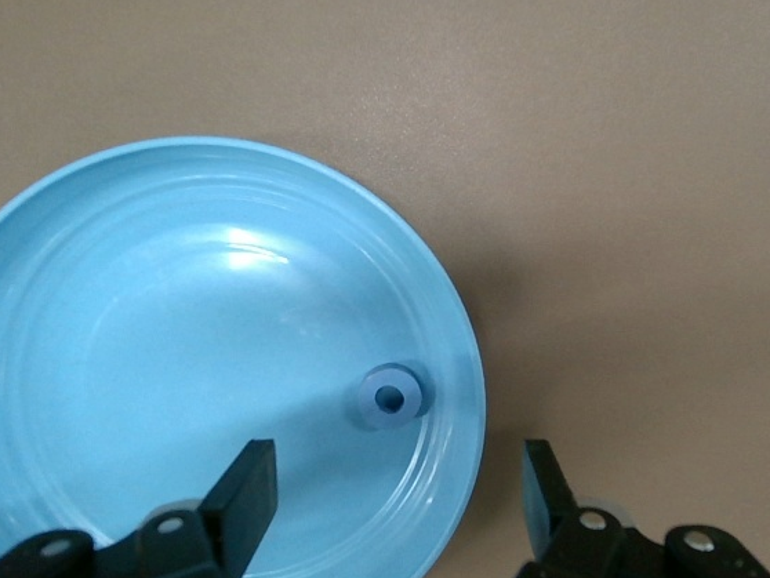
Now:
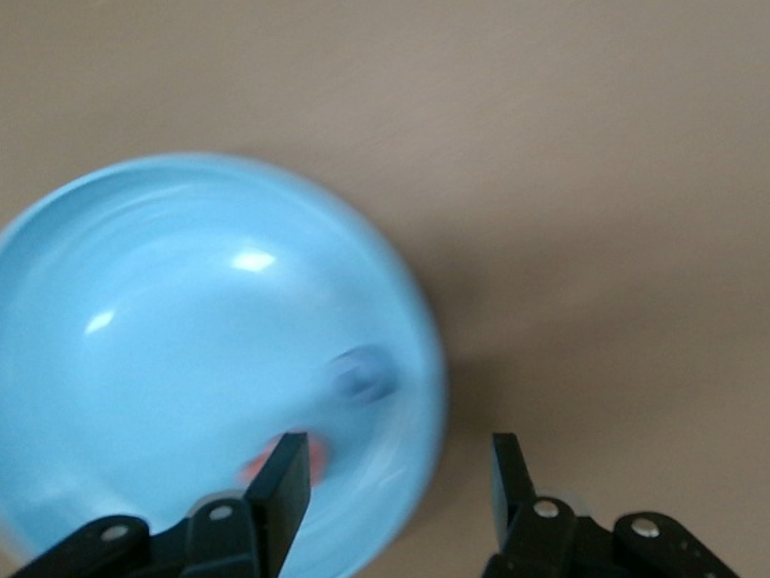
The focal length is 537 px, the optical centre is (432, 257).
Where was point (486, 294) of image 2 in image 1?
[524, 301]
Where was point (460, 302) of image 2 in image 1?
[496, 309]
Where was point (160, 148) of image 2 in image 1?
[176, 131]
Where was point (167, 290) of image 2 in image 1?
[178, 287]
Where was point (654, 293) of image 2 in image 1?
[699, 304]
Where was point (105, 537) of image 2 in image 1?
on the gripper
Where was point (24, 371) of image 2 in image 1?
[10, 375]
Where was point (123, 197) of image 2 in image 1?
[134, 183]
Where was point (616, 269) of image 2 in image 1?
[661, 278]
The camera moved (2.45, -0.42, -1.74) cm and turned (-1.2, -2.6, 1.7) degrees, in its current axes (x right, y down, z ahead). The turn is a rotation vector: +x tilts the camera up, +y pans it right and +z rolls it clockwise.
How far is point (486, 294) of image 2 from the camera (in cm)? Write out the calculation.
Same point in image 1: (524, 301)
Lens distortion: small
Without the rotation = (524, 301) rotated by (1.2, 2.6, -1.7) degrees = (550, 287)
Disparity in x = 550 - 486 = 64 px
Pixels from centre = 550 - 432 = 118 px
Depth = (focal length * move right - pixels from centre * move ahead) / disparity = (537 * 2.45 - 118 * (-1.74)) / 64 = (1315.65 - (-205.32)) / 64 = 1520.97 / 64 = 23.8 cm
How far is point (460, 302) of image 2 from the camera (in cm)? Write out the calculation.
Same point in image 1: (496, 309)
Lens distortion: small
Without the rotation = (496, 309) rotated by (1.2, 2.6, -1.7) degrees = (522, 296)
Disparity in x = 522 - 460 = 62 px
Pixels from centre = 522 - 432 = 90 px
Depth = (focal length * move right - pixels from centre * move ahead) / disparity = (537 * 2.45 - 90 * (-1.74)) / 62 = (1315.65 - (-156.6)) / 62 = 1472.25 / 62 = 23.7 cm
